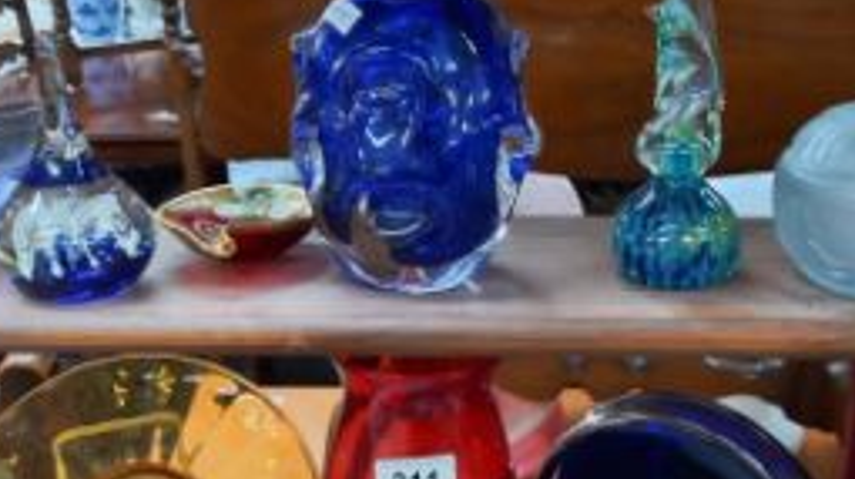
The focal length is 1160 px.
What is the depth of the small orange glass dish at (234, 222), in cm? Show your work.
Edge pixels: (159, 222), (313, 219)
Physical span ~ 9.5 cm
Span in pixels = sqrt((313 - 159)**2 + (222 - 219)**2) = 154 px
Depth = focal length * physical span / span in pixels = 1160 * 9.5 / 154 = 71.6 cm
